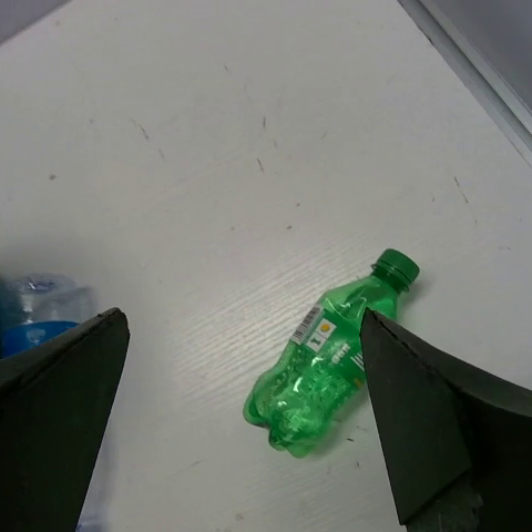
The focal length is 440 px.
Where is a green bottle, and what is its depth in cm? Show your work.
Location: (328, 355)
Opposite edges: (268, 439), (403, 254)
Span in pixels = sqrt((403 - 268)^2 + (439 - 254)^2) = 229 px
True span: about 16.0 cm
Depth = focal length * true span / span in pixels = 440 * 16.0 / 229 = 30.7 cm
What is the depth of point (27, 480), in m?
0.087
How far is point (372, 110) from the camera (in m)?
0.386
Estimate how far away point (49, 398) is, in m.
0.095
